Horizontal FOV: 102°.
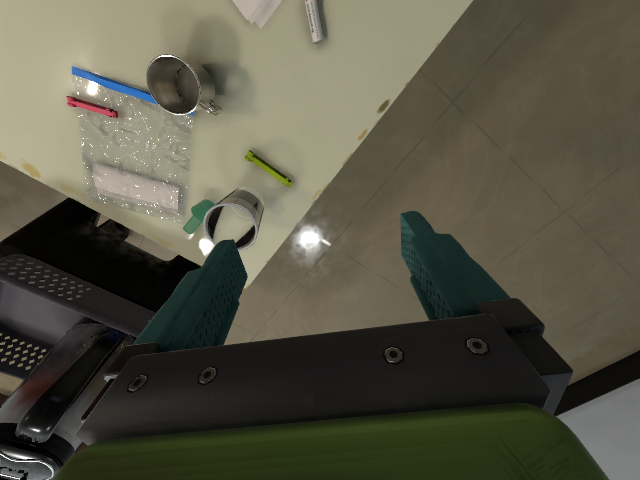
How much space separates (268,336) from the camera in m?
1.229

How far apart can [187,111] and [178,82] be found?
0.077 metres

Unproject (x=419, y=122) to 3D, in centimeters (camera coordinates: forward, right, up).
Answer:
(77.8, 29.8, 35.2)

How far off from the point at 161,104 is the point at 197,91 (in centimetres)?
6.8

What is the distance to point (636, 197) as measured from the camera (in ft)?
2.944

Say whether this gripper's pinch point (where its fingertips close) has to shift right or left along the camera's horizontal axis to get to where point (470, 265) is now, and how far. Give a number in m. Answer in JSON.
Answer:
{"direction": "right", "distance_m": 0.055}

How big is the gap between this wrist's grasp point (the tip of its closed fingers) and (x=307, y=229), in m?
0.801

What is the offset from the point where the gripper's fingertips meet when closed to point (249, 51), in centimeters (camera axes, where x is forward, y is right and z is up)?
(20.3, -9.6, 26.3)

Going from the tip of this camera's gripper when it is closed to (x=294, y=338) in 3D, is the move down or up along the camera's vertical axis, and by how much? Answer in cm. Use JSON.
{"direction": "down", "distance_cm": 2.1}

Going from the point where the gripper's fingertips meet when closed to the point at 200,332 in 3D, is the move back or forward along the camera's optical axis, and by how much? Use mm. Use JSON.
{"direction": "back", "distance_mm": 49}

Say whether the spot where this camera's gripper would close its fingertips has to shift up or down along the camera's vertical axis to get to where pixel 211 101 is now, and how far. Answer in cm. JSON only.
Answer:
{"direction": "up", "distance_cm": 20.0}

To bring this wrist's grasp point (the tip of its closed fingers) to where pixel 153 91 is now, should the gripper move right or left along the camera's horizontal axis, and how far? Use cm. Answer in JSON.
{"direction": "left", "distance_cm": 20.7}

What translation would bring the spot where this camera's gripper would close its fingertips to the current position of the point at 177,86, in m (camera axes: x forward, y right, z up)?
(0.221, -0.205, 0.225)

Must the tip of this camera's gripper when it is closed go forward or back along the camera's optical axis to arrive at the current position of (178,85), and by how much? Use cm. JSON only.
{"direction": "forward", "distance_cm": 22.0}

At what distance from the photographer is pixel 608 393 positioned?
1.303 m

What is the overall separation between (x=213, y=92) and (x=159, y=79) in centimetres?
6.5

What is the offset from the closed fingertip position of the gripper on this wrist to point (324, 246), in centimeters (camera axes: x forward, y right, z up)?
(83.4, 1.8, -2.1)

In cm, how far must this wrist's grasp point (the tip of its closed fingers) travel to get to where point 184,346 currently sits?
8.5

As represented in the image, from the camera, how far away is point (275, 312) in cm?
115.4

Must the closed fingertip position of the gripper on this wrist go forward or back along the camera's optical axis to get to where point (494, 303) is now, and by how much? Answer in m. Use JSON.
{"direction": "back", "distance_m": 0.078}
